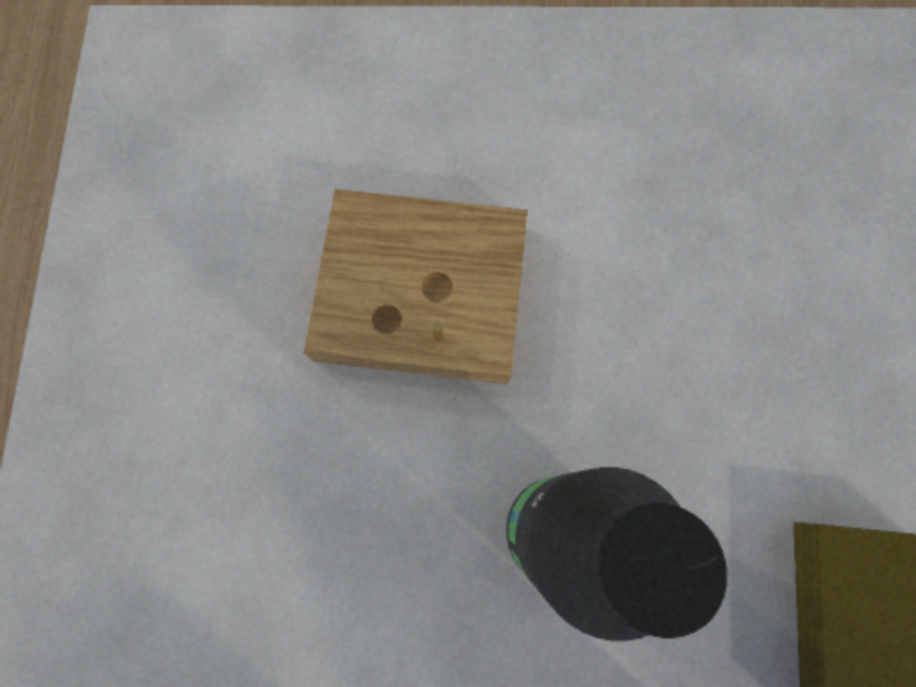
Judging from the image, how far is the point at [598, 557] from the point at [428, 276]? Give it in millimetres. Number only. 187
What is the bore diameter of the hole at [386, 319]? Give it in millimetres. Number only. 15
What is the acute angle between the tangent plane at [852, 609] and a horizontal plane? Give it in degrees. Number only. 0
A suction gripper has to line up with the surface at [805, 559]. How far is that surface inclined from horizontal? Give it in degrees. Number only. 90
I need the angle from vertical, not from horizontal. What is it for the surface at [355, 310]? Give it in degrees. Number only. 90
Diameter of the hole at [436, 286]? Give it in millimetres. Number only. 16
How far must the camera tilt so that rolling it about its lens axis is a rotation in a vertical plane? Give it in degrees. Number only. 76
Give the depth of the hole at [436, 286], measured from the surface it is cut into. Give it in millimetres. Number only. 6
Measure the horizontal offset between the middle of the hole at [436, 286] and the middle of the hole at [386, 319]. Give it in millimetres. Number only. 30
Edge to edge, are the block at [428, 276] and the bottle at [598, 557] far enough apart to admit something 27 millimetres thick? yes
